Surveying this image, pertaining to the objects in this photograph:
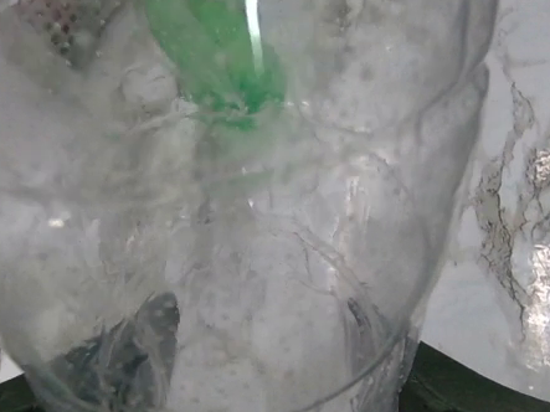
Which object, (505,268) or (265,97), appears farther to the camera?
(265,97)

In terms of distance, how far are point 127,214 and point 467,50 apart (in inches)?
9.34

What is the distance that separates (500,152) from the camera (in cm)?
28.7

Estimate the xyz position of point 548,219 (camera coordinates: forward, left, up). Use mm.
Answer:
(265, -151, -7)

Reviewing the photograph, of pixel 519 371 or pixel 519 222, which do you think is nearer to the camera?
pixel 519 371

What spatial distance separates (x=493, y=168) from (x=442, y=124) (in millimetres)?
40

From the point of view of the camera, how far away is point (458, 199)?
0.281m

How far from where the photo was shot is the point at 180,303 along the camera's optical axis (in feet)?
0.856

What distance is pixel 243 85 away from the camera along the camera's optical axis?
0.986ft

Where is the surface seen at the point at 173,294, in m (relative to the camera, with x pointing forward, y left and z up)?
(0.264, 0.056, -0.049)

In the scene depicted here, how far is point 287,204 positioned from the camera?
27.8 cm

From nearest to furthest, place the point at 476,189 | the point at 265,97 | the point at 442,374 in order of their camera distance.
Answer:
1. the point at 442,374
2. the point at 476,189
3. the point at 265,97

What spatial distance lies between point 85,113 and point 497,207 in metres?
0.258

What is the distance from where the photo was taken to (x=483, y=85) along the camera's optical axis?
309mm

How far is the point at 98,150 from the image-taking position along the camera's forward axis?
0.308 metres

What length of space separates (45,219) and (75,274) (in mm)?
42

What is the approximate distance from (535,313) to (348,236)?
4.15 inches

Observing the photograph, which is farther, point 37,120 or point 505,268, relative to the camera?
point 37,120

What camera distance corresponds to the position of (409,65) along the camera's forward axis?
0.312 meters

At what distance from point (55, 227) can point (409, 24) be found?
0.256 m

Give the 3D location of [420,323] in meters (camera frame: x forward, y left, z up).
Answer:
(0.259, -0.079, -0.064)

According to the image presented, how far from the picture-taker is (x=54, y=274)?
0.284 meters

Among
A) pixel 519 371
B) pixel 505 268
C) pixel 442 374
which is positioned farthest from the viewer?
pixel 505 268
